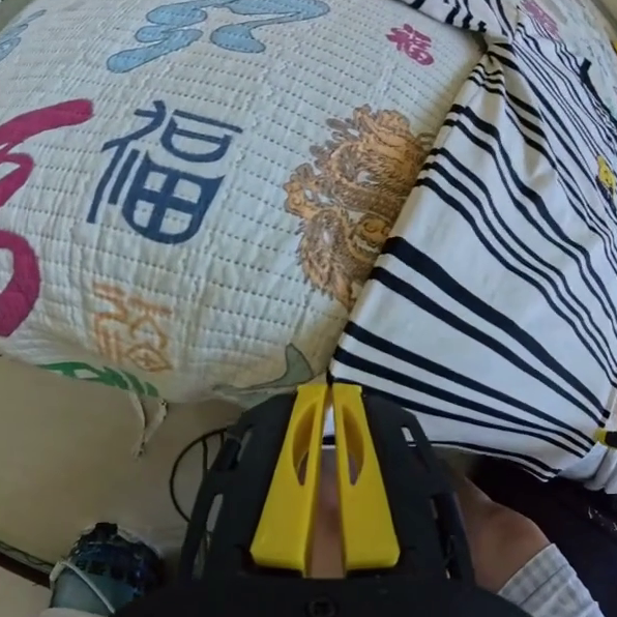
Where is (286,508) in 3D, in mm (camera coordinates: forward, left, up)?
(62, 7, -50)

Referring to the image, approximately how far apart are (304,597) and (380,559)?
0.068 ft

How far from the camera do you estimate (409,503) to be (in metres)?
0.06

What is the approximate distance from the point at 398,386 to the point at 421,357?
0.03m

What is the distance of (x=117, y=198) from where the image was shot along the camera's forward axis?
0.448 feet

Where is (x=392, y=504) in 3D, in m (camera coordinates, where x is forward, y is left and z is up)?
(0.060, -0.022, -0.049)

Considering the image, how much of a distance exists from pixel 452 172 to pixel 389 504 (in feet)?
0.72

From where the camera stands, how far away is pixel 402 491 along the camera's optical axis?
0.06 meters

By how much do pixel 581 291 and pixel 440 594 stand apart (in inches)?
14.43

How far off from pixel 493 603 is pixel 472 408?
22.8 centimetres

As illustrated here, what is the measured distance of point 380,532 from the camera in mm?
53

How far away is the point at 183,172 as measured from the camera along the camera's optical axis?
5.78 inches

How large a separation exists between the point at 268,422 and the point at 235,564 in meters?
0.05

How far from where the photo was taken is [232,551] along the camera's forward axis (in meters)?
0.05

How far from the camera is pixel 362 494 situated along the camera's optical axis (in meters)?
0.07

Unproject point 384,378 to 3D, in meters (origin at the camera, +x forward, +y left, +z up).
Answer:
(0.189, -0.052, -0.047)

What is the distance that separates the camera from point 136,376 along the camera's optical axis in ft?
0.64

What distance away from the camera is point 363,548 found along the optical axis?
0.163 feet
